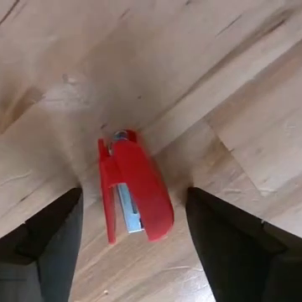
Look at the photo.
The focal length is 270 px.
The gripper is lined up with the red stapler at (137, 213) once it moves 0.1 cm to the left and 0.2 cm down.
